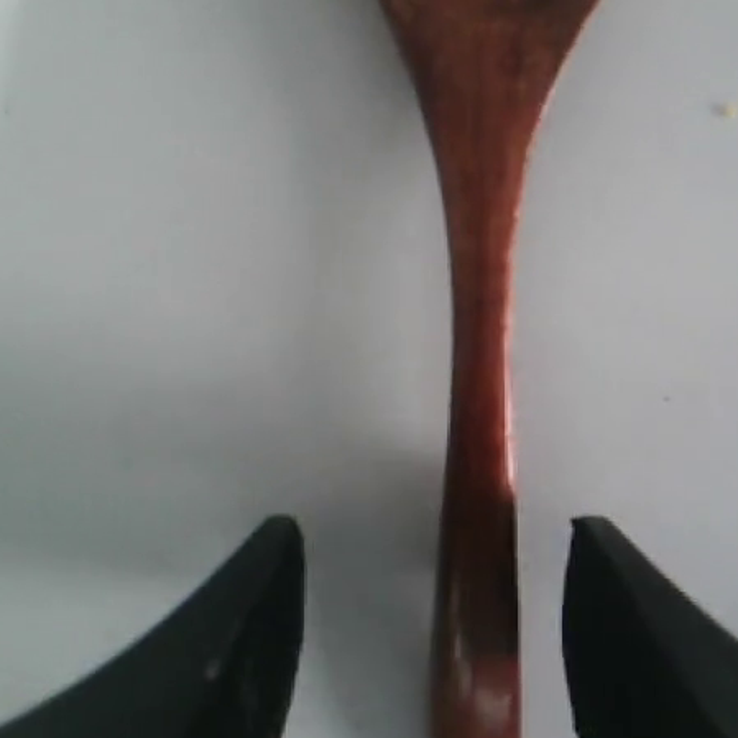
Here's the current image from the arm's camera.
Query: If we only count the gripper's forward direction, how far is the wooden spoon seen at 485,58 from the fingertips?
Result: It's 0.6 inches.
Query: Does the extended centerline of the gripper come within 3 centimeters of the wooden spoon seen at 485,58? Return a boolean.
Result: False
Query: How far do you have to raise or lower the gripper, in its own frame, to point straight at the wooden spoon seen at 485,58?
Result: It's 2.8 inches up in the gripper's frame.
